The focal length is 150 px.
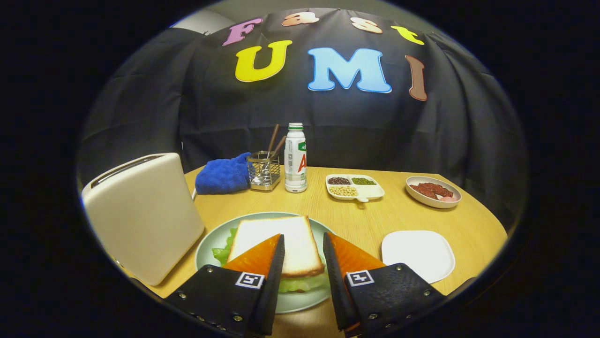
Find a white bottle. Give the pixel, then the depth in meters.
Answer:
[295,159], 0.392 meters

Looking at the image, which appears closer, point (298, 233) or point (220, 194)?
point (298, 233)

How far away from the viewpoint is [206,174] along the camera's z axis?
0.39m

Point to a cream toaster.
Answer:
(140, 216)

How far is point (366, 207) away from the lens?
337 millimetres

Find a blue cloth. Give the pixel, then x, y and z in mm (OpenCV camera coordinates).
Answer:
[222,176], at (-231, 4, 392)

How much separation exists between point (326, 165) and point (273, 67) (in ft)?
1.94

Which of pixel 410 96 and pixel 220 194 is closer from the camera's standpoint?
pixel 220 194

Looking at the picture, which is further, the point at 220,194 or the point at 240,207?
the point at 220,194

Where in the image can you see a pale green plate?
(206, 249)

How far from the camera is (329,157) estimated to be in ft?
2.14

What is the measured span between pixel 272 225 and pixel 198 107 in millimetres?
912

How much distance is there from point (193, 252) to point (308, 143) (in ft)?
1.95

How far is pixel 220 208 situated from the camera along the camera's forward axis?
32.4 cm

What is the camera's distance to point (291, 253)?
5.38 inches

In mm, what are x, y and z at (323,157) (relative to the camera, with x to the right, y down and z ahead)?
(80, -90, 655)

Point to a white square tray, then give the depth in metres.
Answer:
(417, 253), 0.163 metres

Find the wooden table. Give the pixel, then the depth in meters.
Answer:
[356,216], 0.304 meters

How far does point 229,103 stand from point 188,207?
67.0cm

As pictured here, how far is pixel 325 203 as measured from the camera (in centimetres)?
36.5

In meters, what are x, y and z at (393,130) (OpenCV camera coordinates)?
(0.388, -0.222, 0.566)

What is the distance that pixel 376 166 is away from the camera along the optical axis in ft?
2.10

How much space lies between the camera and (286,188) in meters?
0.43
